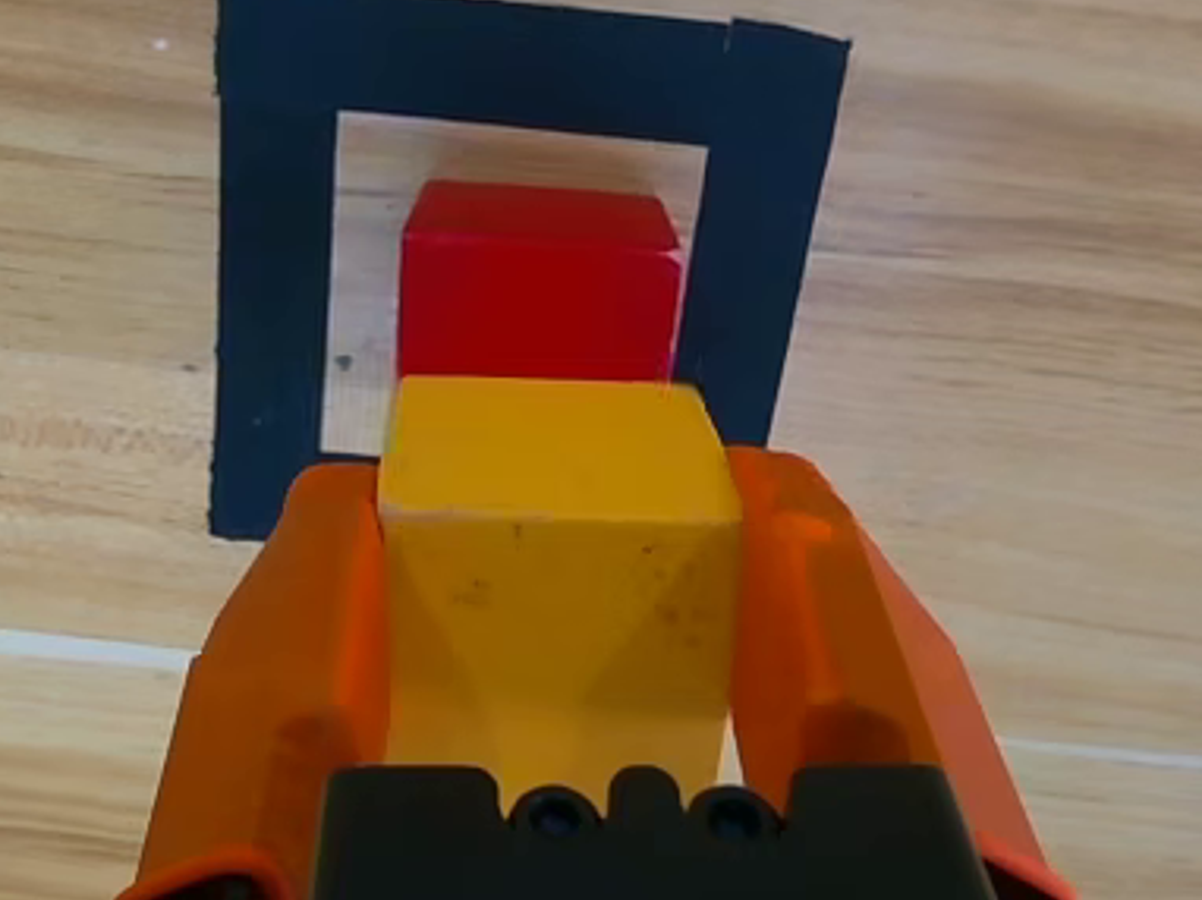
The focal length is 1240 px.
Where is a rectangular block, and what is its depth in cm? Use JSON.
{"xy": [561, 514], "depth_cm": 13.0}
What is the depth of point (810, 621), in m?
0.111
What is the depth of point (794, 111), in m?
0.203
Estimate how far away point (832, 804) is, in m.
0.080
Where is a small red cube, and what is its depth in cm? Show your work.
Location: (520, 278)
Opposite edges: (402, 278), (682, 283)
Apparent span = sqrt((682 - 402)^2 + (283 - 278)^2) = 280 px
Real span ≈ 3.9 cm
Depth = focal length * real span / apparent span = 1240 * 3.9 / 280 = 17.3 cm
